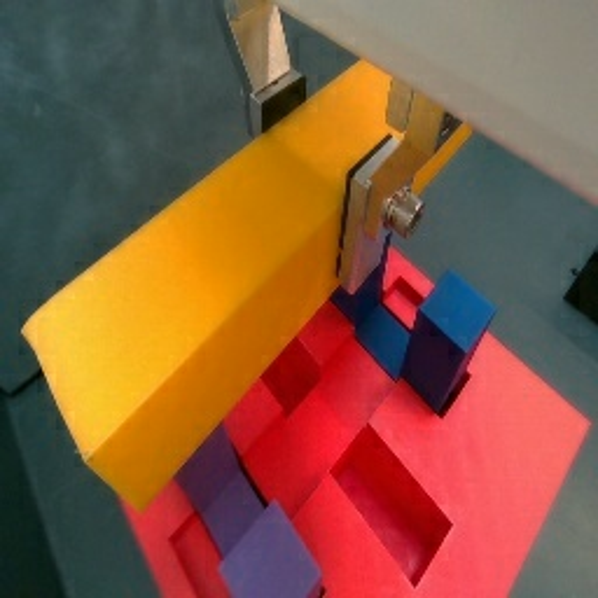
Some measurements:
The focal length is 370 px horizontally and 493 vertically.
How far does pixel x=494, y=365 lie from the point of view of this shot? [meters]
The depth is 0.240 meters.
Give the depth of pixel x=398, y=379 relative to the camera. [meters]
It's 0.244 meters away.
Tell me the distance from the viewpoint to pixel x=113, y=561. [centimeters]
It's about 24.5 centimeters away.
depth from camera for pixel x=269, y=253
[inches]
Estimated at 4.1 inches.
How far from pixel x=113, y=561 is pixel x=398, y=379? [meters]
It's about 0.213 meters.
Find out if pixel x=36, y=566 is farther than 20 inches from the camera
no
